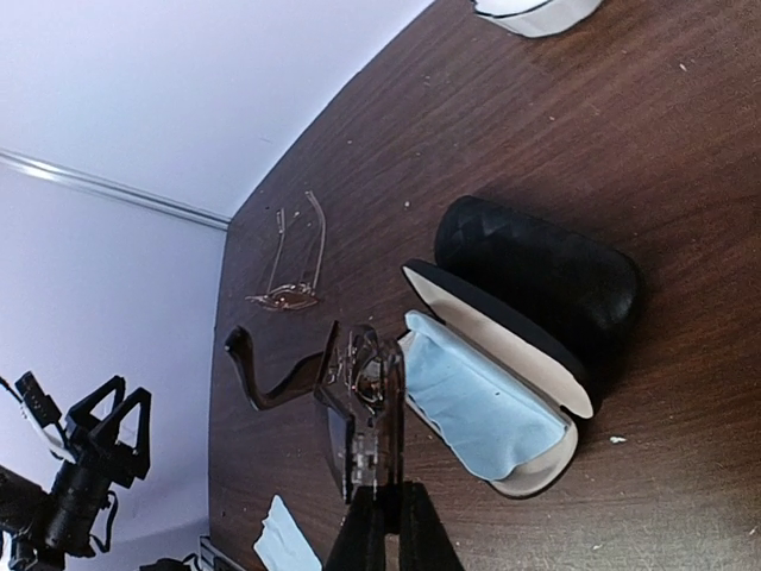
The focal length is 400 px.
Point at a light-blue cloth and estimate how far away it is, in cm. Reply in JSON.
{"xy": [495, 425], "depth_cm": 22.6}
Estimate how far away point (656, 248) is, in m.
0.19
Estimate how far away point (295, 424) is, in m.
0.45
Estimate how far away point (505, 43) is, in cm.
32.0
